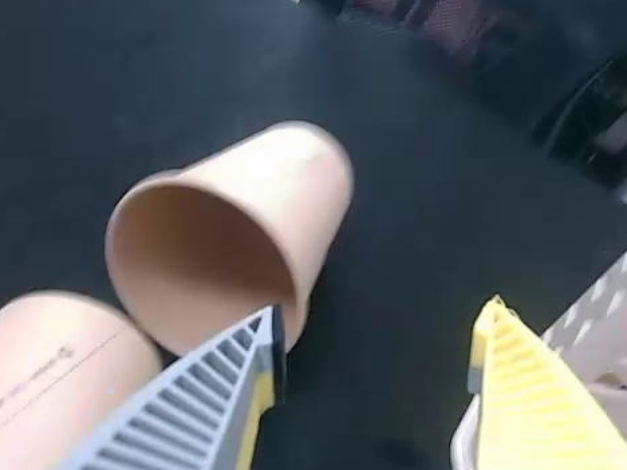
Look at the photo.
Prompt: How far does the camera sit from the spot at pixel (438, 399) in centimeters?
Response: 25.2 centimetres

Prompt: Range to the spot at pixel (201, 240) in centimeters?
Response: 24.5 centimetres

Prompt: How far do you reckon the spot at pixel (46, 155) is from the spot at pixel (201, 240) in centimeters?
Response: 8.0 centimetres

